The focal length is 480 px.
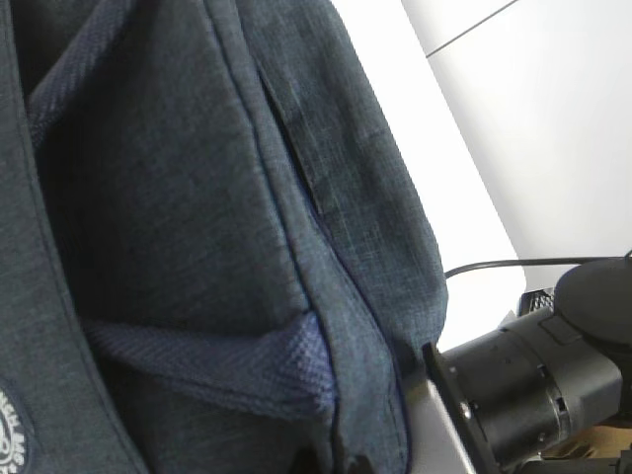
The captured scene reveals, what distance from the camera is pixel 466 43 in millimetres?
738

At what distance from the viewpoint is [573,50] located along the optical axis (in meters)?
0.656

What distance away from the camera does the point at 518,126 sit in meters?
0.720

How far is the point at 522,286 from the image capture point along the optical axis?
0.719m

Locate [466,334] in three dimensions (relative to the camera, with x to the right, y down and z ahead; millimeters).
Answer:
(174, 131, 564)

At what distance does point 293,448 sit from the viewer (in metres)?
0.113

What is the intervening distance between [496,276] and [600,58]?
12.43 inches

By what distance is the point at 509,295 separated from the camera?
68.0 cm

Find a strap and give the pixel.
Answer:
[217,360]

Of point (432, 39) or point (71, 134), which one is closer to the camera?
point (71, 134)

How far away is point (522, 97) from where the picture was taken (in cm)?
70.8

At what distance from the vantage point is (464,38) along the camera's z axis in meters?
0.737

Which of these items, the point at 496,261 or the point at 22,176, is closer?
the point at 22,176

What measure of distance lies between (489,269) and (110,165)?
0.613 metres

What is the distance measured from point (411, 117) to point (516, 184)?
0.676ft

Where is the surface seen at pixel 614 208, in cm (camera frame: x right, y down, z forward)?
(40.8, -1.6, 67.0)

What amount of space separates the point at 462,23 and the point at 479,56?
56 mm
